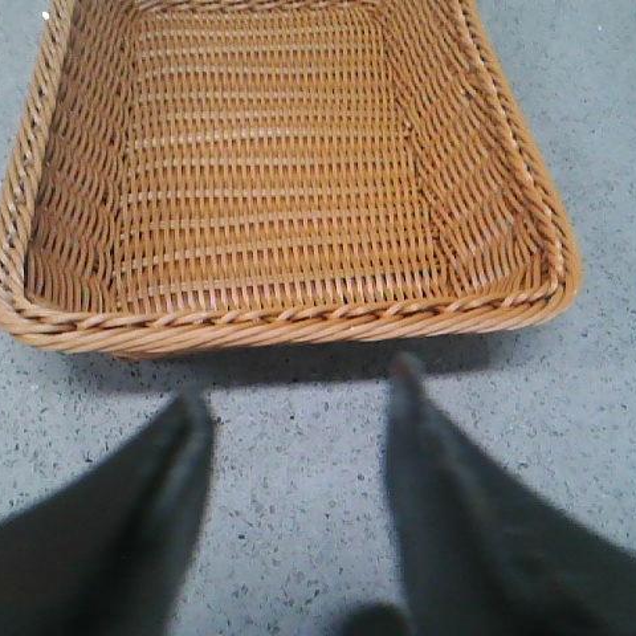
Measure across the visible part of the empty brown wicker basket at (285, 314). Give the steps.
True size: about 24.3 cm
Edge pixels: (4, 178), (549, 178)
Size in the image = 549 - 4 = 545 px
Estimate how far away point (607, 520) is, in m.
0.276
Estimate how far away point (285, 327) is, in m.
0.247
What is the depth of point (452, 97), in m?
0.365
